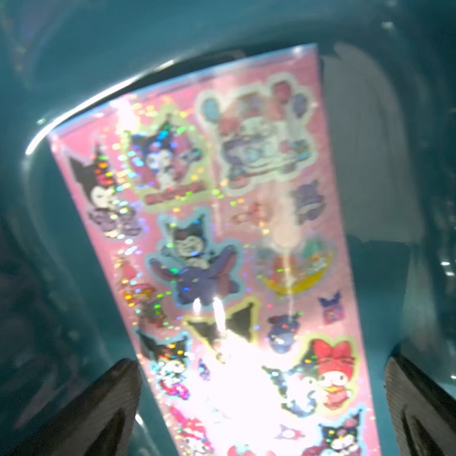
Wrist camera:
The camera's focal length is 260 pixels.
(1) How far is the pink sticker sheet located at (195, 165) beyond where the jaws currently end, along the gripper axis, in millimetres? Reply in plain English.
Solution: The pink sticker sheet located at (195, 165) lies ahead of the gripper tips, along the gripper axis, by 14 mm.
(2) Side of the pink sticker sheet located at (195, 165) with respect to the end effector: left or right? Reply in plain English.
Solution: The lateral correction needed for the pink sticker sheet located at (195, 165) is to the left.
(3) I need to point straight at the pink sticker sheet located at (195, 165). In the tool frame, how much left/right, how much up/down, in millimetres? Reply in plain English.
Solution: The sideways and vertical offset from the gripper's axis to the pink sticker sheet located at (195, 165) is 19 mm to the left and 69 mm up.
